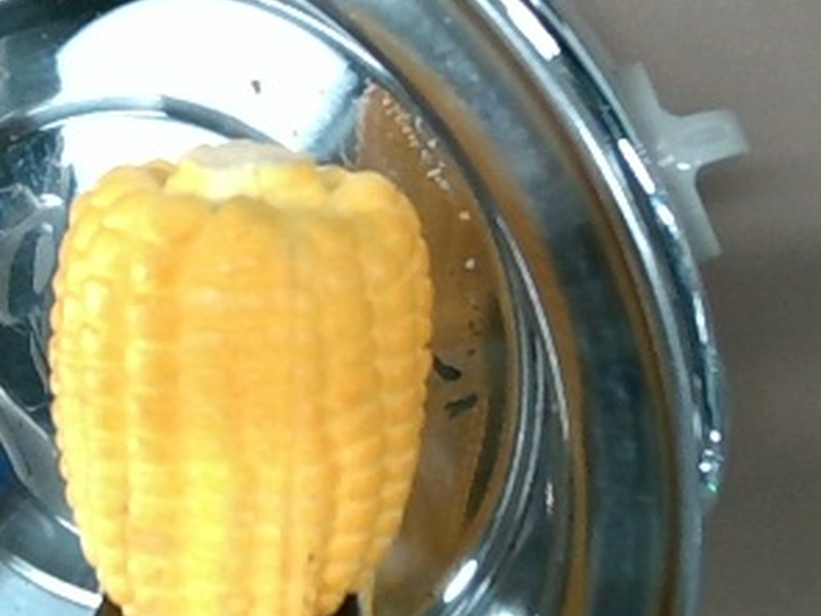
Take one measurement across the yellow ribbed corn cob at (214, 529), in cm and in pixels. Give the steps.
Physical size ~ 4.0 cm
Opposite edges: (79, 529), (395, 529)
Size in pixels = 395 - 79 = 316 px
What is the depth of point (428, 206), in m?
0.203
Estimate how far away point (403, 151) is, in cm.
20.6
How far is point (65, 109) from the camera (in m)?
0.223
